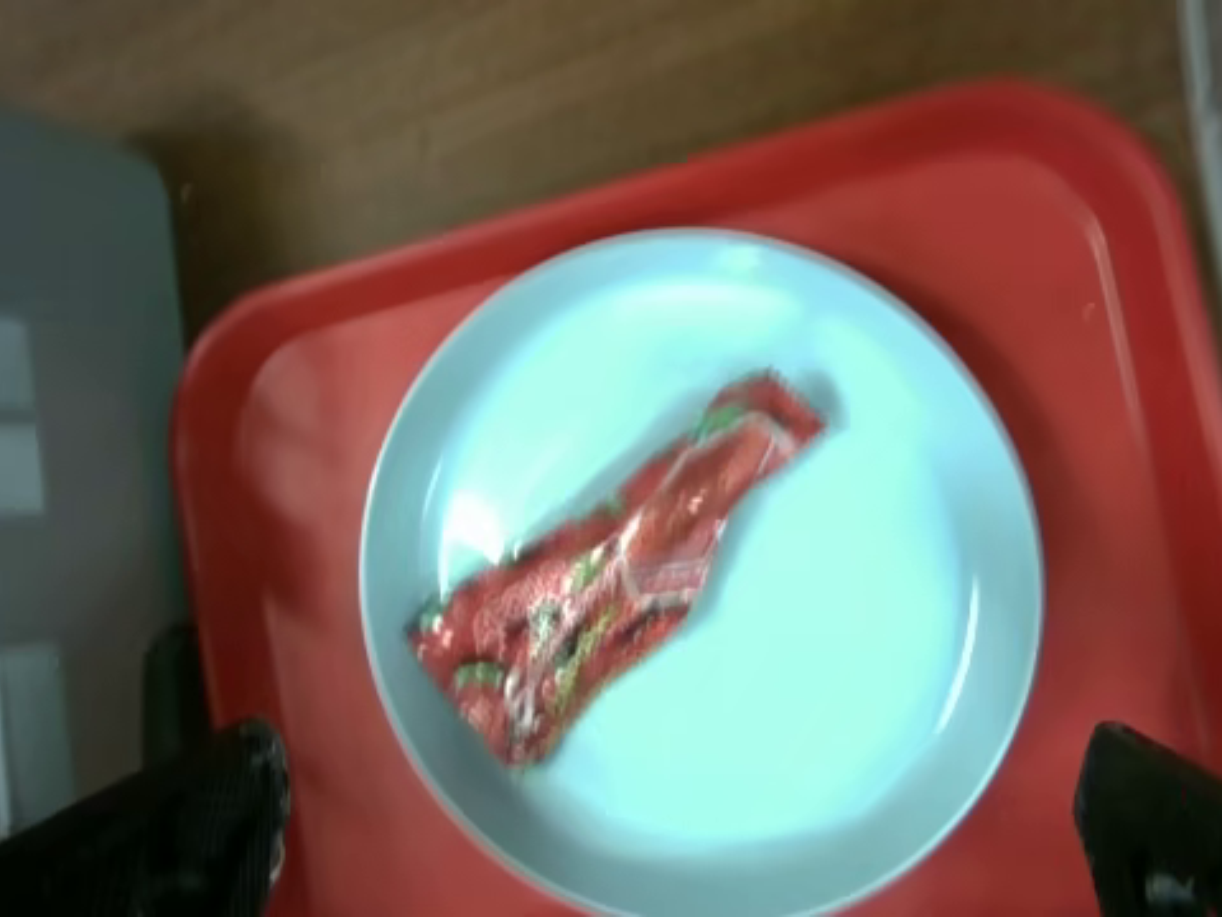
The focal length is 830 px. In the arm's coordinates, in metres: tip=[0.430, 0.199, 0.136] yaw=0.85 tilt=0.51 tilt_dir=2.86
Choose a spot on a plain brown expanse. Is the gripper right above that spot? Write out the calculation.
Plain brown expanse: at (350, 123)
Going straight down, the gripper lands at: (794, 599)
Error right in the image: about -0.146 m
Error up in the image: about 0.148 m
Image right, in the arm's axes = (cos(yaw), sin(yaw)) = (cos(0.85), sin(0.85)) = (0.660, 0.751)
Image up, in the arm's axes = (-sin(yaw), cos(yaw)) = (-0.751, 0.660)
Move = error right * image right + error up * image up = -0.146 * (0.660, 0.751) + 0.148 * (-0.751, 0.660) = (-0.208, -0.012) m
Target = tip + move = (0.430, 0.199) + (-0.208, -0.012) = (0.222, 0.187) m
Distance to move = sqrt((-0.208)^2 + (-0.012)^2) = 0.208 m
Lined up (within 0.02 m)? 0.208 >= 0.02, so no
